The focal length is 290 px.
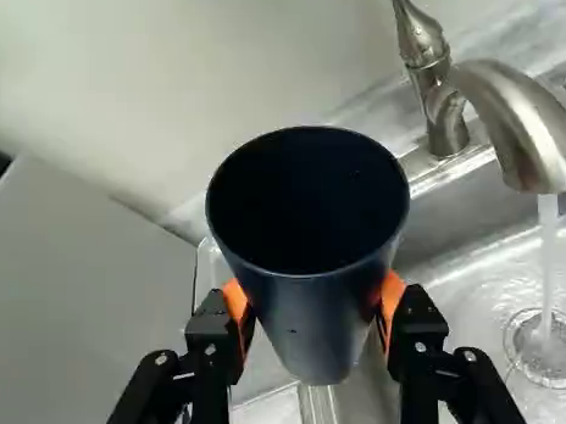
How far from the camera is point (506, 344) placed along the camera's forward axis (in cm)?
41.5

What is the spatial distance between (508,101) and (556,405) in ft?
1.453

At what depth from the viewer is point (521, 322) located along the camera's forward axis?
0.417 metres

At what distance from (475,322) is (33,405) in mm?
579

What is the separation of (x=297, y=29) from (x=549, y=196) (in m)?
0.347

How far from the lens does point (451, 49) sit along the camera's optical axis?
40.2cm

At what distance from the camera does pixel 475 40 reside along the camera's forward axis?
389 mm

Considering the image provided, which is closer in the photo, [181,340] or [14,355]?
[14,355]

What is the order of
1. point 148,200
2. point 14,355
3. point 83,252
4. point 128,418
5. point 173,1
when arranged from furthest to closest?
1. point 148,200
2. point 83,252
3. point 173,1
4. point 14,355
5. point 128,418

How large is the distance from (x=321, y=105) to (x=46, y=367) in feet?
1.542

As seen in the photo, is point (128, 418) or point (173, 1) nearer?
point (128, 418)

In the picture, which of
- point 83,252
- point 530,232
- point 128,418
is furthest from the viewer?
point 530,232

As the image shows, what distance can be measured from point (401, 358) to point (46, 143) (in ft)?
1.845

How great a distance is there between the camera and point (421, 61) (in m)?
0.310

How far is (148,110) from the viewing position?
450mm

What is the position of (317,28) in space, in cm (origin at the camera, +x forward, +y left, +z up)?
(38.7, -4.7, 24.2)

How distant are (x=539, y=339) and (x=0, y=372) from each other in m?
0.656

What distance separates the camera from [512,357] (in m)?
0.402

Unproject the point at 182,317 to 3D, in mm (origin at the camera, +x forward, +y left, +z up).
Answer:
(480, 159, -169)

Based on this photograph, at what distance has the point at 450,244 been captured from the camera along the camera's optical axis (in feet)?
1.587

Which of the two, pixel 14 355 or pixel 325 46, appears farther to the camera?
pixel 325 46

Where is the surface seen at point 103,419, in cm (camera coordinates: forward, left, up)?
(31.8, 18.9, -22.0)

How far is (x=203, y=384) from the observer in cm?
11.0
